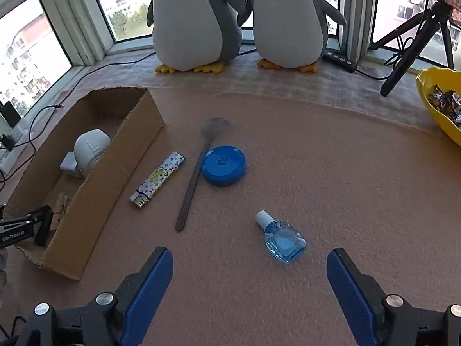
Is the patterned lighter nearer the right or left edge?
left
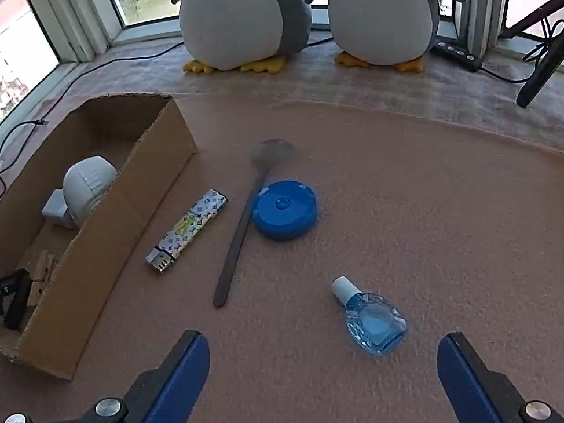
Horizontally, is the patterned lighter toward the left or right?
left
